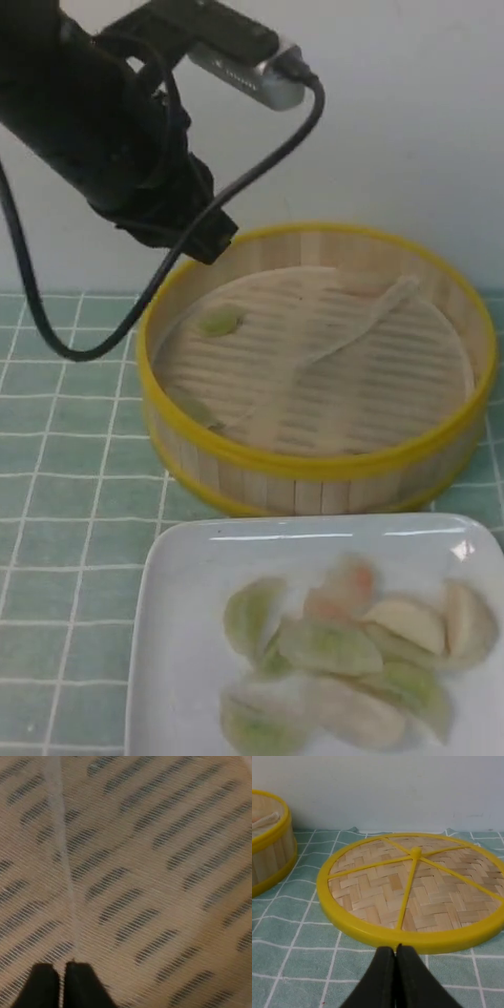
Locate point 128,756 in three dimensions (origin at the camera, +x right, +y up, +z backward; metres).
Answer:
(0.001, 0.074, -0.288)

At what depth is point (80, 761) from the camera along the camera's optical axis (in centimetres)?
28.3

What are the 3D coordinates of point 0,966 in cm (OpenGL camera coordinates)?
(-6.4, -4.4, -24.3)

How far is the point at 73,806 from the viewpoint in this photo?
27.6 centimetres

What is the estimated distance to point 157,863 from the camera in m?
0.27

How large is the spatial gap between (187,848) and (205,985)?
2.91 inches

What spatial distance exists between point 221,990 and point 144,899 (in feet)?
0.20

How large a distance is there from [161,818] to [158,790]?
1.7cm

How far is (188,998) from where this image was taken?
25.5 cm

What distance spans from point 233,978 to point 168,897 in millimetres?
54

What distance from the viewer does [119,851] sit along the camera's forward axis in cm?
27.3

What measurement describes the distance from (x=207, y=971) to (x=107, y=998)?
177mm

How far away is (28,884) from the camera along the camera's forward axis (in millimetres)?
259

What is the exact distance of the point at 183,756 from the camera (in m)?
0.29

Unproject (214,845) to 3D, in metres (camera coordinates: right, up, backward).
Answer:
(0.048, 0.020, -0.281)

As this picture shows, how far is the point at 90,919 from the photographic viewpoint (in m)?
0.26

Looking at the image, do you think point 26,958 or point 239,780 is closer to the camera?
point 26,958

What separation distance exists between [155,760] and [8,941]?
0.14m

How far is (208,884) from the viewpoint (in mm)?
274
